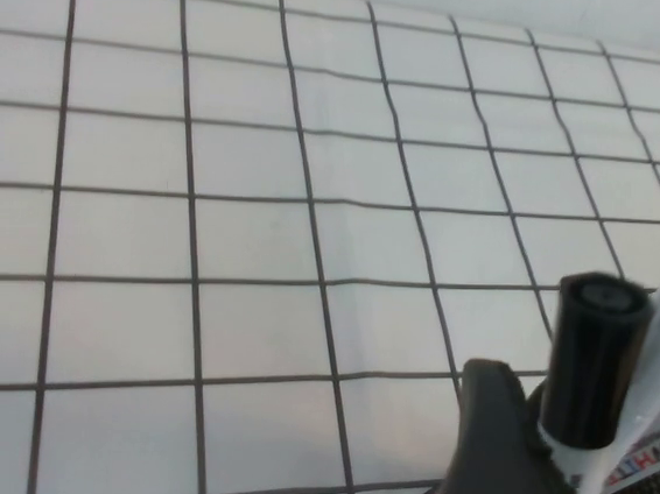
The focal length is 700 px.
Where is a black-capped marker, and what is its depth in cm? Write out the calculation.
Location: (591, 360)
Endpoints: (558, 466), (613, 276)
Size in pixels = sqrt((613 - 558)**2 + (466 - 276)**2) = 198 px
Real size ~ 3.8 cm
Distance from the camera = focal length * real size / size in pixels = 700 * 3.8 / 198 = 13.4 cm
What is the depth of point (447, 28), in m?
0.387
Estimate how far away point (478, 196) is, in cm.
32.4
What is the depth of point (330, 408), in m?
0.244
